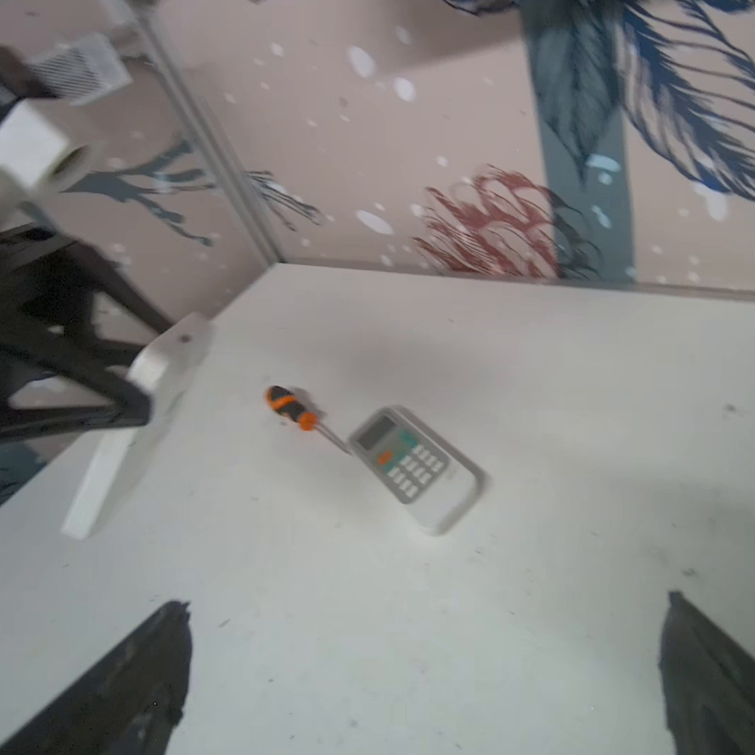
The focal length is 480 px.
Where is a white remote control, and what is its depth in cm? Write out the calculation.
Pixel: (431, 481)
Edges: (390, 490), (442, 442)
Span in the image = sqrt((442 - 390)**2 + (490 - 442)**2) = 71 px
Physical span ~ 5.5 cm
Distance = focal length * physical span / span in the image = 480 * 5.5 / 71 = 37.2 cm
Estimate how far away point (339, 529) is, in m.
0.388
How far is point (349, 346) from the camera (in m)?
0.574
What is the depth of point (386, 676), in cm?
29.7
